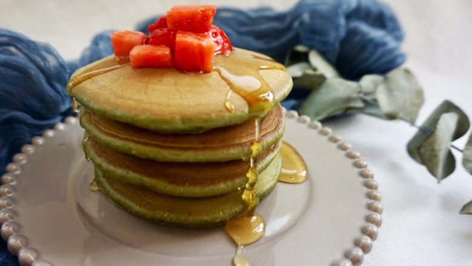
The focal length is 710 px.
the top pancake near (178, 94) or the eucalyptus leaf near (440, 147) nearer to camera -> top pancake
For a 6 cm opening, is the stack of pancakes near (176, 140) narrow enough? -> No.
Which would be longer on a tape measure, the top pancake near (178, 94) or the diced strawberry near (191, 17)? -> top pancake
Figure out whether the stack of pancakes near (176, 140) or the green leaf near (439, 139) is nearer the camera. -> stack of pancakes
